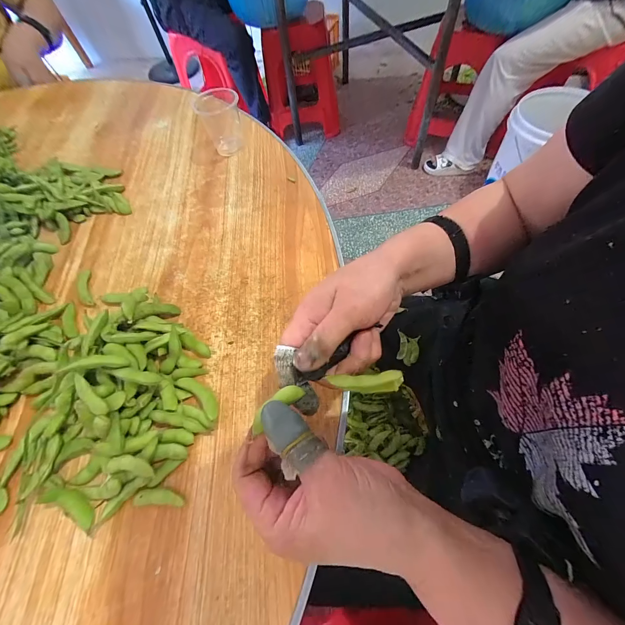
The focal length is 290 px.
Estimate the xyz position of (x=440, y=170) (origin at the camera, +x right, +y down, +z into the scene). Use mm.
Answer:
(591, -657, 1339)

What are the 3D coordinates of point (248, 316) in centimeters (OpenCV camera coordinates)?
(-7.0, 0.4, 31.4)

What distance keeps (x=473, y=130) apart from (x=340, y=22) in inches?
47.50

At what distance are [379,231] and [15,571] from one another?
4.204 ft

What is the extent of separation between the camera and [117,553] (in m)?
0.223

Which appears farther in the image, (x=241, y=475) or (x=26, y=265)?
(x=26, y=265)

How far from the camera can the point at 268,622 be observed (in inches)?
7.88

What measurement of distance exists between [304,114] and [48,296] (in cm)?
157.8

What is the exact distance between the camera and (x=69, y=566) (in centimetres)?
22.3

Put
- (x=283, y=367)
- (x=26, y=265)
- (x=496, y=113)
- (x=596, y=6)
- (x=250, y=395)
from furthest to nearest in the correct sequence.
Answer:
(x=496, y=113) > (x=596, y=6) > (x=26, y=265) > (x=250, y=395) > (x=283, y=367)

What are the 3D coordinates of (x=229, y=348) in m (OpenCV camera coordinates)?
(-0.086, 0.038, 0.298)

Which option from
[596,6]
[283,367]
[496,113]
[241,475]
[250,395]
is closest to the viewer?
[241,475]

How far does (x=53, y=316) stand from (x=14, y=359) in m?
0.055

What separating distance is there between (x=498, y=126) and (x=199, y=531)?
5.305 feet

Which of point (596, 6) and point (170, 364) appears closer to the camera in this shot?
point (170, 364)

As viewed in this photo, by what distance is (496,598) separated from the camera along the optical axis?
0.161m

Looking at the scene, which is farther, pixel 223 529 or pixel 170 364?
pixel 170 364

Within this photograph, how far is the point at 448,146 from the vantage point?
4.233 feet

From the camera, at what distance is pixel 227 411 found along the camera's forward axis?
10.59 inches

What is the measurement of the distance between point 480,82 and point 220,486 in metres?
1.499

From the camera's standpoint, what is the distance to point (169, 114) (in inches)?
20.14

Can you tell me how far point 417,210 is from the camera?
129.8 centimetres

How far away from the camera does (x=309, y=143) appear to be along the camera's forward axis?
1.555m
